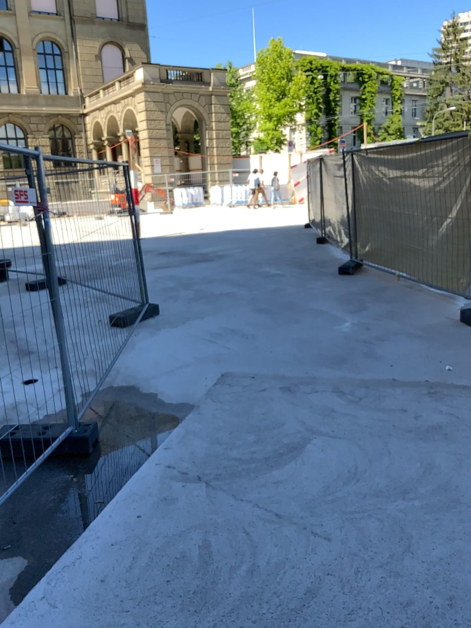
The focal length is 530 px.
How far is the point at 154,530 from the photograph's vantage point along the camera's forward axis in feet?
8.07

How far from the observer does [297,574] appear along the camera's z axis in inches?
83.4

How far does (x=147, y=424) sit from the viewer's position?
394 cm

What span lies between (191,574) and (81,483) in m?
1.28

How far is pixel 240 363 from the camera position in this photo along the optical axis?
491cm

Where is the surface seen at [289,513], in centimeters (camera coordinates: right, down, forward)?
(26, 97, 256)

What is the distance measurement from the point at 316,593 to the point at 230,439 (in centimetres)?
148

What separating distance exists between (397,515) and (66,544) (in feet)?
5.35

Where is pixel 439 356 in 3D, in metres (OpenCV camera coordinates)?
(1.83, 0.39, 4.76)

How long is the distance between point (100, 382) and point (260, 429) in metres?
1.78

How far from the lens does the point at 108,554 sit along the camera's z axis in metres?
2.31

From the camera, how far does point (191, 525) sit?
2.48 meters

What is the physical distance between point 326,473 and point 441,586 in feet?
3.12

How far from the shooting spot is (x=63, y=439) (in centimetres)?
355

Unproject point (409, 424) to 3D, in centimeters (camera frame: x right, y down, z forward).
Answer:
(114, 74, 347)

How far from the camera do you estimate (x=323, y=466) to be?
9.84ft

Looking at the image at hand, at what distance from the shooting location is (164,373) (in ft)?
15.8
